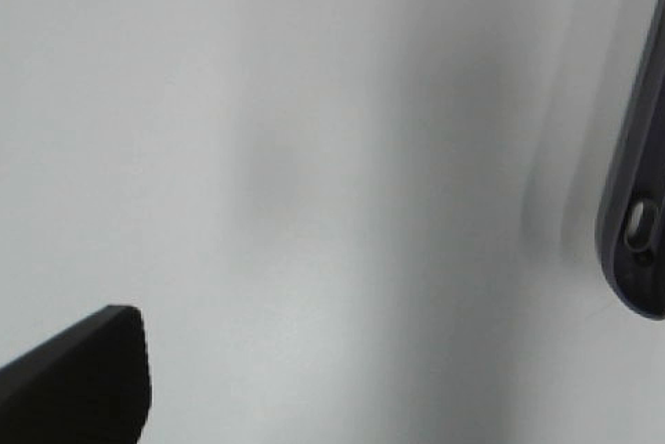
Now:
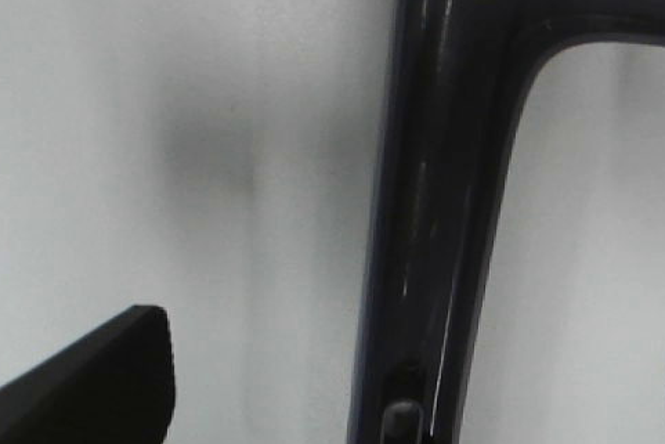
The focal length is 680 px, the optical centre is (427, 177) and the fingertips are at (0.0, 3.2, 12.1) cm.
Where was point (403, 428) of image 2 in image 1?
[642, 224]
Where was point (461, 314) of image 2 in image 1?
out of view
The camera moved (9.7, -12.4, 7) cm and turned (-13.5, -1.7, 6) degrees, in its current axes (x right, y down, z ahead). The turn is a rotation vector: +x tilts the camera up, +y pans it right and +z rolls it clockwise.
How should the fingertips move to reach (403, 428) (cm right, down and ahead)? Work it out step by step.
Same point in image 1: (642, 224)
Lens distortion: small
With the camera's turn undone = (642, 224) rotated by (13.5, 1.7, -6) degrees = (663, 38)
Disparity in y = 38 - 428 = -390 px
Pixels from centre = 38 - 177 = -139 px
Depth = (focal length * move down - pixels from centre * move ahead) / disparity = (680 * (-12.4) - (-139) * 7) / (-390) = (-8432 - (-973)) / (-390) = -7459 / (-390) = 19.1 cm
Right of the camera = (x - centre x) * depth / focal length = (403 - 427) * 19.1 / 680 = -0.7 cm
Down from the camera = (y - centre y) * depth / focal length = (428 - 177) * 19.1 / 680 = 7.1 cm
From the fingertips = (right, down, depth) - fingertips = (-0.7, 7.1, 19.1) - (0.0, 3.2, 12.1) = (-0.7, 3.9, 7.0) cm
If I closed now, would that point be between the fingertips? no
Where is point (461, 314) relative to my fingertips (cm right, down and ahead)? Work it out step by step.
Same point in image 1: out of view, so can't triangulate
Depth ~ 18.2 cm
Right of the camera = (x - centre x) * depth / focal length = (461 - 427) * 18.2 / 680 = 0.9 cm
Down from the camera = (y - centre y) * depth / focal length = (314 - 177) * 18.2 / 680 = 3.7 cm
From the fingertips = (right, down, depth) - fingertips = (0.9, 3.7, 18.2) - (0.0, 3.2, 12.1) = (0.9, 0.5, 6.1) cm
If I closed now, would that point be between the fingertips? no
